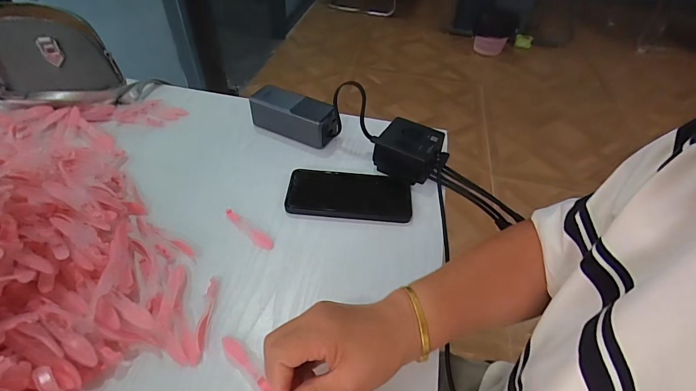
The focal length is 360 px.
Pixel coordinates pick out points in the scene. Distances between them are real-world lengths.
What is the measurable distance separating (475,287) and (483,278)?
0.011 meters

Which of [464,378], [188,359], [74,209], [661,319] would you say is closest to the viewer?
[661,319]

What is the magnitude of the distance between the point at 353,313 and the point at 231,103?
1.550 ft

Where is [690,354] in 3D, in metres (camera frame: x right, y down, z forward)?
(0.176, 0.082, 0.187)

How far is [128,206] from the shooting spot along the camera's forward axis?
17.16 inches

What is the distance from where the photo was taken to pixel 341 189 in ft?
1.568

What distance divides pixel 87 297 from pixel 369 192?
319 millimetres

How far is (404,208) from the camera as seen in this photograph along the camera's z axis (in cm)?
46.3

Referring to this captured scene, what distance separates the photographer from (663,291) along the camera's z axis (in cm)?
20.2

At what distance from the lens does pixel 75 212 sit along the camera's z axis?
0.382 m

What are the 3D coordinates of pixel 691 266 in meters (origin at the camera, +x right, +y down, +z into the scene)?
(0.184, 0.038, 0.195)

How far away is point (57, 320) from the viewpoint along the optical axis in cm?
30.9

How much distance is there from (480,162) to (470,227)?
1.837 feet

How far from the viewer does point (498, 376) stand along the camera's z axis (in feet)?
1.529

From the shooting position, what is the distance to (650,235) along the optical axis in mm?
226

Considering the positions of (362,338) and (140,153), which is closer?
(362,338)

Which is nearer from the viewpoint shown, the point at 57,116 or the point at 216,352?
the point at 216,352

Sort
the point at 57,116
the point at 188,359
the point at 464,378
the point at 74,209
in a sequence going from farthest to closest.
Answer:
the point at 57,116 → the point at 464,378 → the point at 74,209 → the point at 188,359

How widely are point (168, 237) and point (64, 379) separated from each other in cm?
16.0

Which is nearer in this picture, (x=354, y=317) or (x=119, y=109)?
(x=354, y=317)

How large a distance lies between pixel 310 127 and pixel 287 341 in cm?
33.8

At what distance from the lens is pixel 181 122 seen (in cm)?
57.8

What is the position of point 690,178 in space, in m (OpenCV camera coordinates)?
(0.199, -0.010, 0.212)
